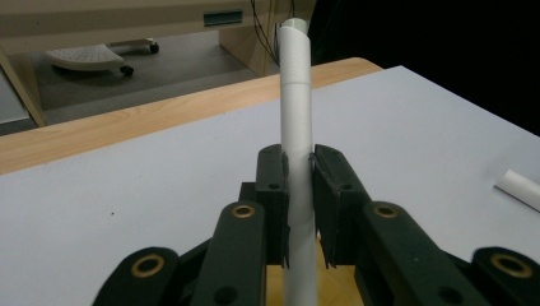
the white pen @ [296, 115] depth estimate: 11.5 cm.
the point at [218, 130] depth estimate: 34.4 cm.
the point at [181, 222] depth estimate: 24.6 cm.
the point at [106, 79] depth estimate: 150.5 cm.
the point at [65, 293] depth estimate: 19.5 cm.
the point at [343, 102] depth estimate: 43.0 cm.
